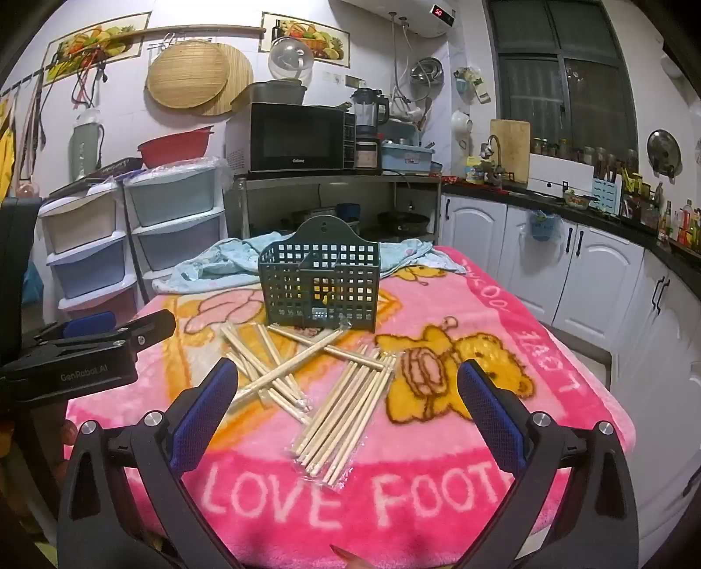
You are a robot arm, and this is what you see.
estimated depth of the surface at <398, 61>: 53.6 inches.
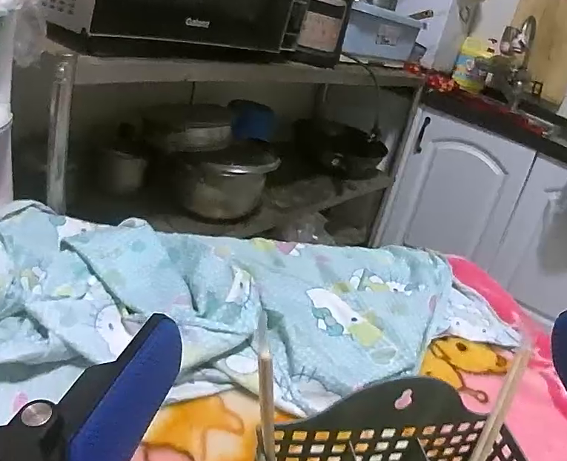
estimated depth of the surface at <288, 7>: 30.3 inches.
